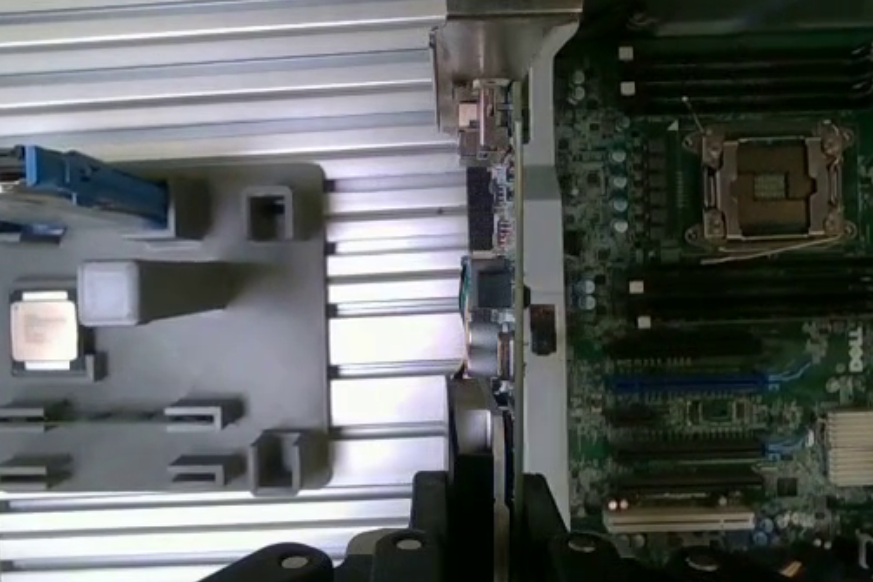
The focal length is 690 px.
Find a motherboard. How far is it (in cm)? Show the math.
Position in the image: (776, 193)
Edges: (769, 35), (788, 542)
Size in pixels = sqrt((788 - 769)**2 + (542 - 35)**2) = 507 px
Actual size ~ 30.4 cm
Depth = focal length * actual size / size in pixels = 690 * 30.4 / 507 = 41.4 cm
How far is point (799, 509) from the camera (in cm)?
41.2
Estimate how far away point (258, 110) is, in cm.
43.5
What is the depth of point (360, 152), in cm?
43.4
